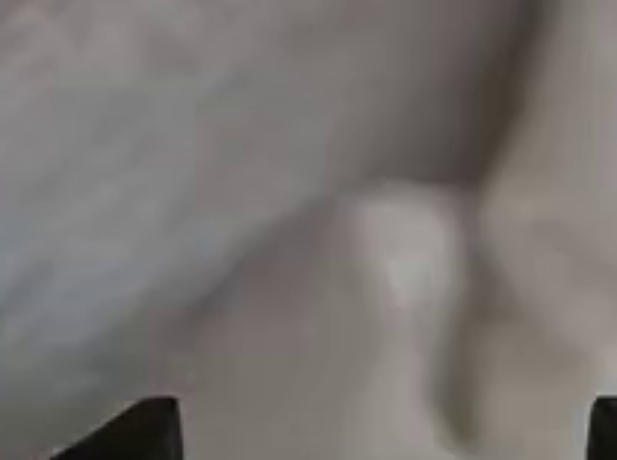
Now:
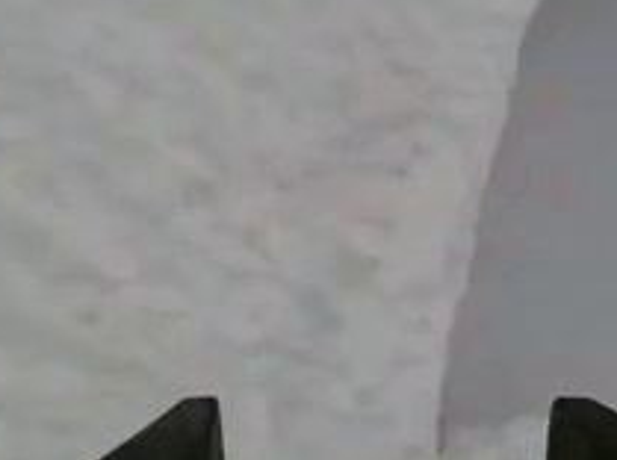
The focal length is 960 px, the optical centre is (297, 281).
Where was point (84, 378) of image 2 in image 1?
out of view
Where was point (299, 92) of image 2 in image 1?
out of view
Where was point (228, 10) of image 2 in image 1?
out of view
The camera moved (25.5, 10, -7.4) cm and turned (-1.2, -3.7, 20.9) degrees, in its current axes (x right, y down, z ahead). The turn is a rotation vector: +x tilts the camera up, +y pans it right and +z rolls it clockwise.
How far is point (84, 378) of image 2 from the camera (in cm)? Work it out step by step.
Match in image 1: out of view, so can't triangulate
Estimated depth ≈ 29.4 cm
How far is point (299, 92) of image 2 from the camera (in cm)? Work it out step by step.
Match in image 1: out of view, so can't triangulate
Estimated depth ≈ 33.2 cm
